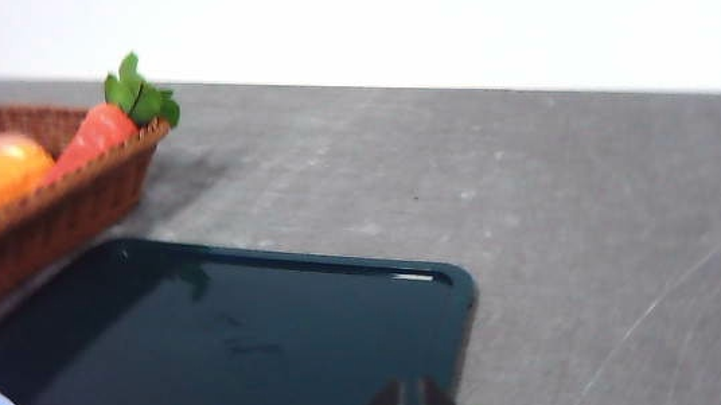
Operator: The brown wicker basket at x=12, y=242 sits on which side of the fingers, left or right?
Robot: Going by the photo, left.
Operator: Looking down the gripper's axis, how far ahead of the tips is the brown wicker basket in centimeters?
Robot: 24.3 cm.
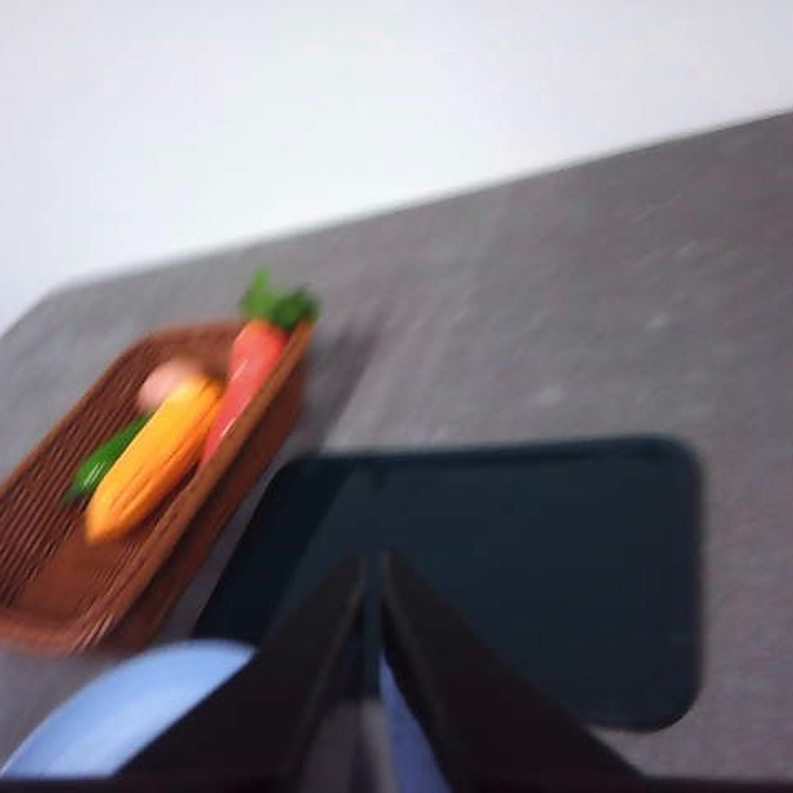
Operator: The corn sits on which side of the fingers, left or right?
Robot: Going by the photo, left.
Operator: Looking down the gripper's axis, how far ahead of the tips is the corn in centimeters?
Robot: 35.9 cm.
